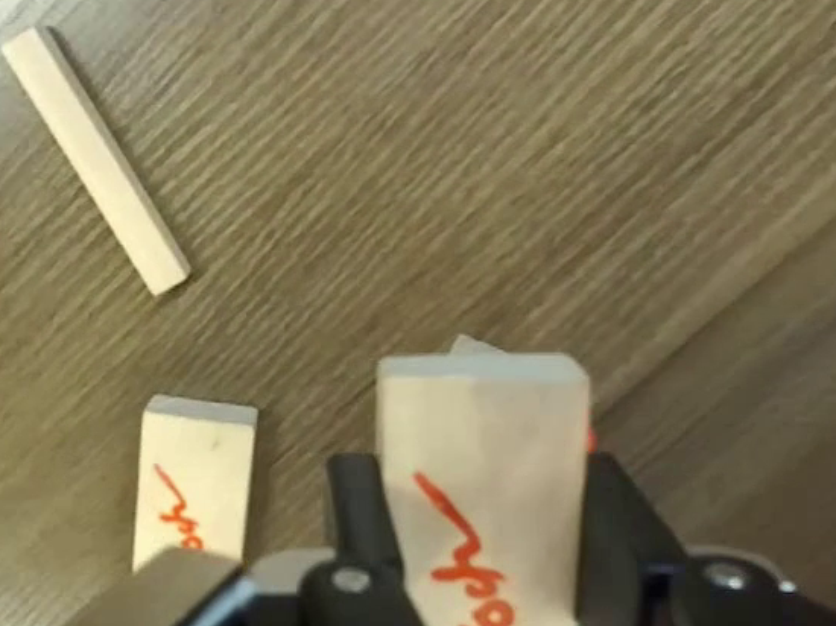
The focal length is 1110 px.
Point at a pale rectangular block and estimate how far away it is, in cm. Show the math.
Location: (198, 435)
Endpoints: (138, 480), (249, 491)
Apparent size = sqrt((249 - 138)^2 + (491 - 480)^2) = 112 px
Physical size: about 2.9 cm
Depth = focal length * physical size / apparent size = 1110 * 2.9 / 112 = 28.7 cm
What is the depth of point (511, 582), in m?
0.170
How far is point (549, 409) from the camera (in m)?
0.165
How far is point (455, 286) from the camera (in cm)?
28.0
